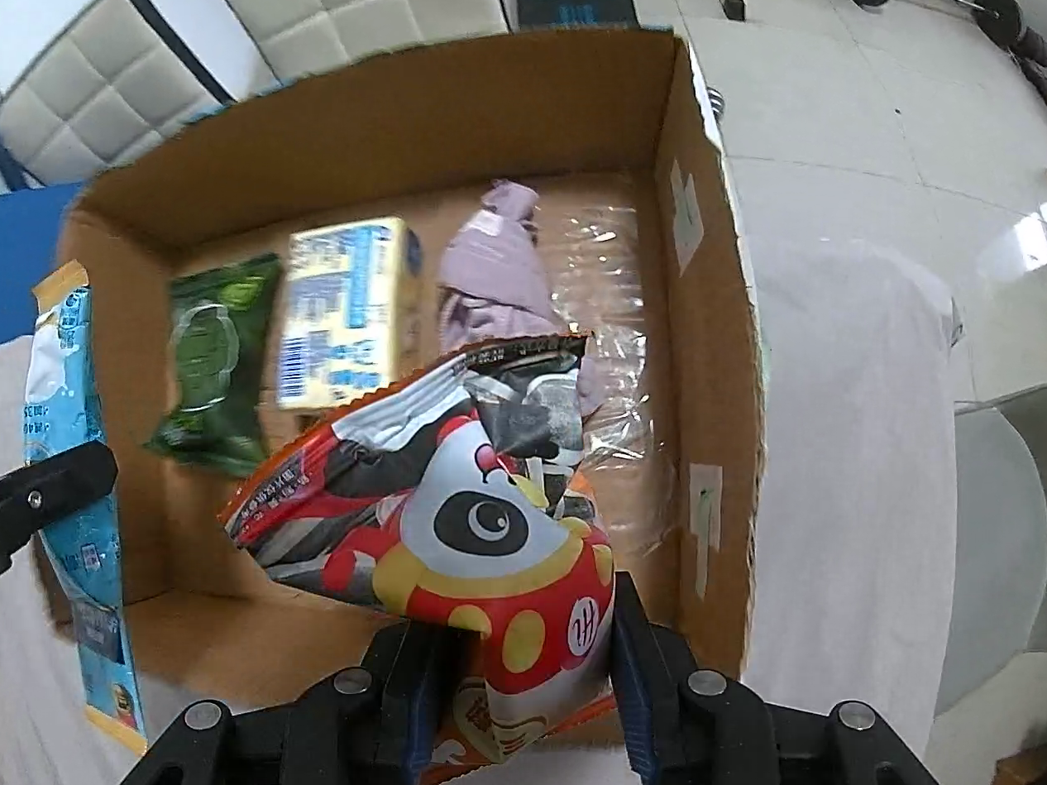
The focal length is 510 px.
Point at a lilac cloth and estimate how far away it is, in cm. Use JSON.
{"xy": [492, 274], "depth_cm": 19.8}
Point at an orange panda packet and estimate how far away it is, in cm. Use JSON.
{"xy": [437, 498], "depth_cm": 8.4}
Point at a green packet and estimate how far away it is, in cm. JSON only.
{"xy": [222, 308], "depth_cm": 22.6}
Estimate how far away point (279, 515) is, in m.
0.082
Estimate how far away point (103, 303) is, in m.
0.210
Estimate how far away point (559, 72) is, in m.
0.161
